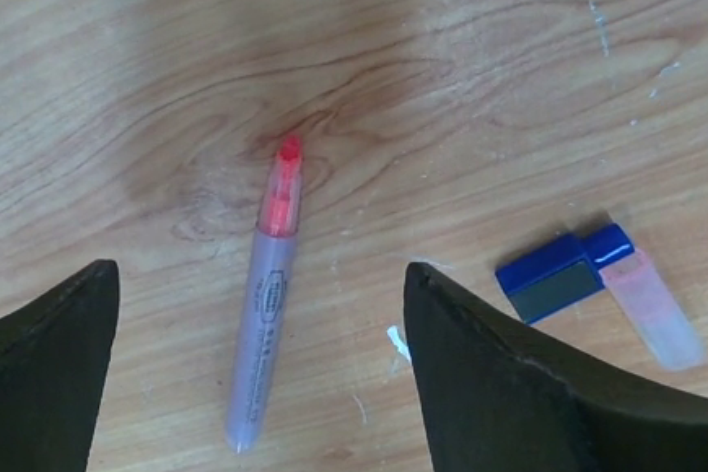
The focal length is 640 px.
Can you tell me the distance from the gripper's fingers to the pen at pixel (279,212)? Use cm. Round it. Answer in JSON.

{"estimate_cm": 2}

